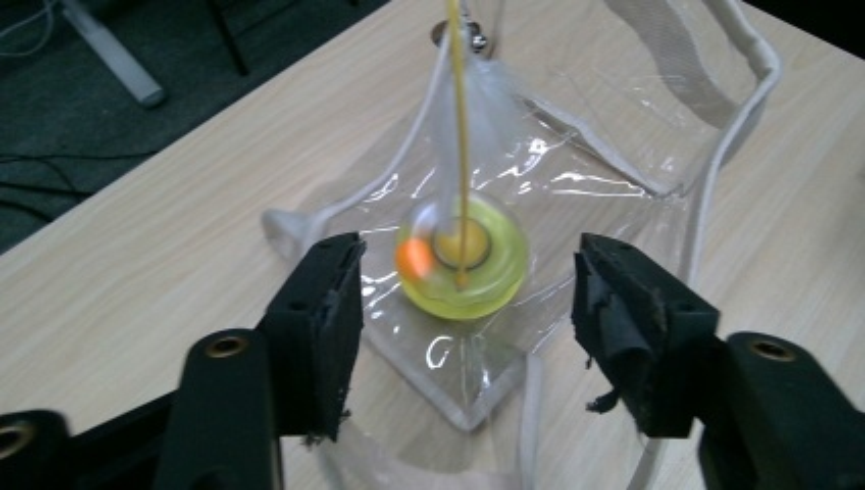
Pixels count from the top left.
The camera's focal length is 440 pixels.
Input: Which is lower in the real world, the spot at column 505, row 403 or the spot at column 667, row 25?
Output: spot at column 505, row 403
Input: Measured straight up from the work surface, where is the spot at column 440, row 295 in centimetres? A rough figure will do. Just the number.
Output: 4
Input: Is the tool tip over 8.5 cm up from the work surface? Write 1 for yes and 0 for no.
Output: 1
